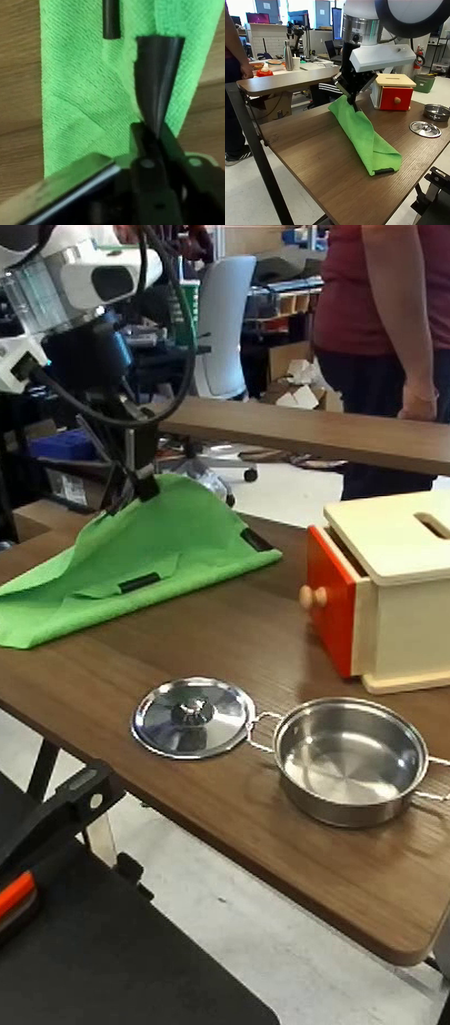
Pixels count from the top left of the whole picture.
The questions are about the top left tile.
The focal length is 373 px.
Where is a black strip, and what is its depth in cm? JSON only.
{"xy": [158, 67], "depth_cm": 14.8}
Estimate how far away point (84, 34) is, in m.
0.236
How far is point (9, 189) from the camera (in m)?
0.343
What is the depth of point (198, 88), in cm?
27.0
